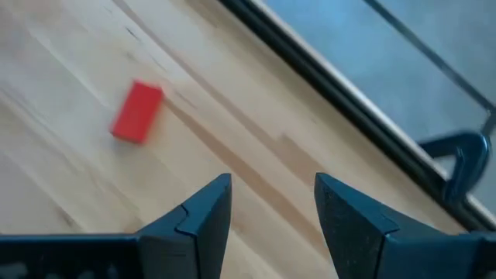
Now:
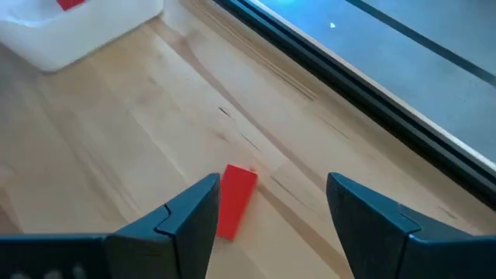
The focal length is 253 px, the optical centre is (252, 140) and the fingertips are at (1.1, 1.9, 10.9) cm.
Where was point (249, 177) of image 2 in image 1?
[154, 92]
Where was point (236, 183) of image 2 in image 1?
[142, 96]
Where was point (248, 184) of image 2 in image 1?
[155, 99]
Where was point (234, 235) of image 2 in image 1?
[142, 141]
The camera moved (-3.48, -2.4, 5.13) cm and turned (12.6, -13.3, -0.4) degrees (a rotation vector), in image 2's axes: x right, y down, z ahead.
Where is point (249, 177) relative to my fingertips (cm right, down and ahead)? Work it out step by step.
Same point in image 1: (154, 92)
Lens distortion: small
Without the rotation = (154, 92) rotated by (-12.6, 13.3, 0.4) degrees = (218, 149)
Shift in x = 218 - 249 = -31 px
Pixels from centre = 218 - 252 = -34 px
Depth = (focal length · move right - pixels from centre · move ahead) / shift = (253 · (-3.48) - (-34) · 5.13) / (-31) = (-880.44 - (-174.42)) / (-31) = -706.02 / (-31) = 22.8 cm
Right of the camera = (x - centre x) · depth / focal length = (249 - 252) · 22.8 / 253 = -0.3 cm
Down from the camera = (y - centre y) · depth / focal length = (177 - 140) · 22.8 / 253 = 3.3 cm
From the fingertips = (right, down, depth) - fingertips = (-0.3, 3.3, 22.8) - (1.1, 1.9, 10.9) = (-1.4, 1.4, 11.9) cm
Between the fingers? no
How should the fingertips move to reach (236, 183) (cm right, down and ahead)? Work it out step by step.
Same point in image 1: (142, 96)
Lens distortion: small
Without the rotation = (142, 96) rotated by (-12.6, 13.3, 0.4) degrees = (208, 153)
Shift in y = 153 - 183 = -30 px
Pixels from centre = 153 - 140 = 13 px
Depth = (focal length · move down - pixels from centre · move ahead) / shift = (253 · (-2.4) - 13 · 5.13) / (-30) = (-607.2 - 66.69) / (-30) = -673.89 / (-30) = 22.5 cm
Right of the camera = (x - centre x) · depth / focal length = (236 - 252) · 22.5 / 253 = -1.4 cm
Down from the camera = (y - centre y) · depth / focal length = (183 - 140) · 22.5 / 253 = 3.8 cm
From the fingertips = (right, down, depth) - fingertips = (-1.4, 3.8, 22.5) - (1.1, 1.9, 10.9) = (-2.5, 1.9, 11.6) cm
Between the fingers? no
